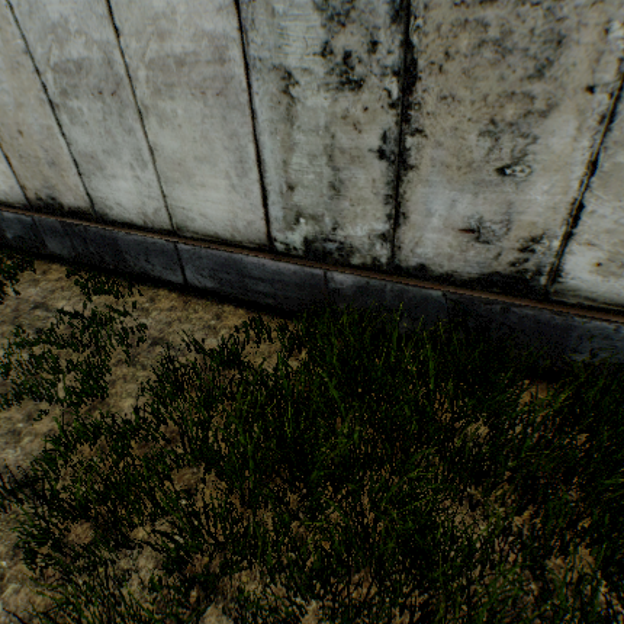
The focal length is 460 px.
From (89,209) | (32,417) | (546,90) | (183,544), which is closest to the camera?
(546,90)

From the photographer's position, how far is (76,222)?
5723 mm

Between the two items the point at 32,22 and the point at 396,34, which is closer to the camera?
the point at 396,34

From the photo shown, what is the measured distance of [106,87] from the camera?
433 cm

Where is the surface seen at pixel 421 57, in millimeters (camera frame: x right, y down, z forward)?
(687, -1637, 3227)

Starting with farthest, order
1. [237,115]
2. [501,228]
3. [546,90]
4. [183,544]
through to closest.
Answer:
1. [237,115]
2. [501,228]
3. [183,544]
4. [546,90]

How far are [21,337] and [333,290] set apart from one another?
11.7ft

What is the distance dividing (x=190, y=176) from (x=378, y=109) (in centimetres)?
197

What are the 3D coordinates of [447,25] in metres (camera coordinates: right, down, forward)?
(0.81, -1.74, 3.07)

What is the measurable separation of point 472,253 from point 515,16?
5.18ft

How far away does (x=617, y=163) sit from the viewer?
3177 millimetres

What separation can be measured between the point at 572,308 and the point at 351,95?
2352 mm

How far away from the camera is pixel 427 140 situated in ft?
11.6

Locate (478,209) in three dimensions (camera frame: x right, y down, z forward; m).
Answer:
(1.22, -0.75, 3.69)

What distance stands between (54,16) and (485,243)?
419cm

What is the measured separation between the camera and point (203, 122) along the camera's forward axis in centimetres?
415

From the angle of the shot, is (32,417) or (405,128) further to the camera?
(32,417)

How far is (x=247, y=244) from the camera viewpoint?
483 cm

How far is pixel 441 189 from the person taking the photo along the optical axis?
12.1 ft

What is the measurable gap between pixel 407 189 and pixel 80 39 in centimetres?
318

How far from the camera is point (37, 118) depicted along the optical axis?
16.2ft

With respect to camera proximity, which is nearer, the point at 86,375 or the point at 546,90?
the point at 546,90

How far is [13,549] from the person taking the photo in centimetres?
330
